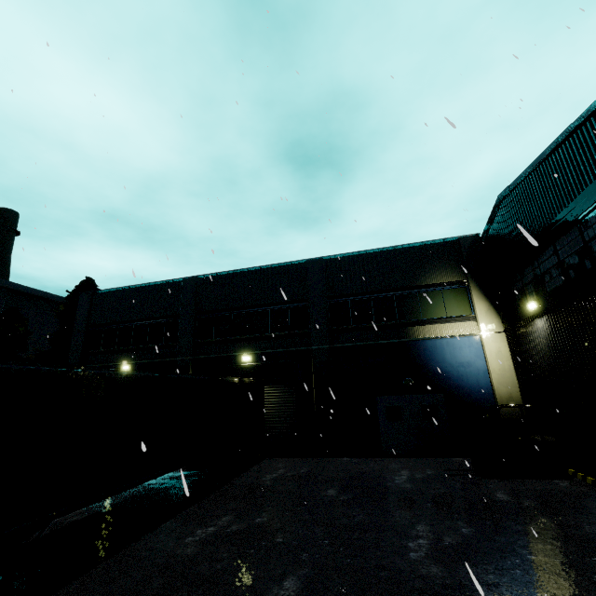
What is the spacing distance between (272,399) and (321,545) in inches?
389

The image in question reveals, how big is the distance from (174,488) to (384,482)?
7139mm

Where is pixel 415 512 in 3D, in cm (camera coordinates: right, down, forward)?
(292, 531, 738)

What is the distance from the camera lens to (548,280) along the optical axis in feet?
34.4

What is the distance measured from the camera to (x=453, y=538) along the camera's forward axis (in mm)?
6043

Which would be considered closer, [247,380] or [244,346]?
[247,380]

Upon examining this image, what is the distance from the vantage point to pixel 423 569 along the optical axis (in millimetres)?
5082

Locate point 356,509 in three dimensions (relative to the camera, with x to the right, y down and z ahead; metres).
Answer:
(1.51, 5.49, 7.73)

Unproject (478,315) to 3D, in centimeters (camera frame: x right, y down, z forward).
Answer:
(846, 81, 1398)

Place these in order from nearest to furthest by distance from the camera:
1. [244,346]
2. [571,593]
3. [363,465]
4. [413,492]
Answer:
[571,593] → [413,492] → [363,465] → [244,346]

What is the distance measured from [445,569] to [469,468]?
7176 millimetres

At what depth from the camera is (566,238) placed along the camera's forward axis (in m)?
9.33

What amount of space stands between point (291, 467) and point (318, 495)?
3.87m

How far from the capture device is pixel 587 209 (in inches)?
324

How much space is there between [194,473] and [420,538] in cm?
935

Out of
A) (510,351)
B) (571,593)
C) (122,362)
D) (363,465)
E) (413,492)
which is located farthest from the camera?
(122,362)

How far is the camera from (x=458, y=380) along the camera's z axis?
13.6m

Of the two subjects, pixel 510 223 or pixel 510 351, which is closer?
pixel 510 223

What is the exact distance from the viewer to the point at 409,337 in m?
14.7

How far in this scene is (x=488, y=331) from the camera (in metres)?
13.7

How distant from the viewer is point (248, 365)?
16688 millimetres

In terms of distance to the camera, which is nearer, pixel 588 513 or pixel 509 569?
pixel 509 569

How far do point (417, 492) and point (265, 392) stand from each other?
29.2 ft
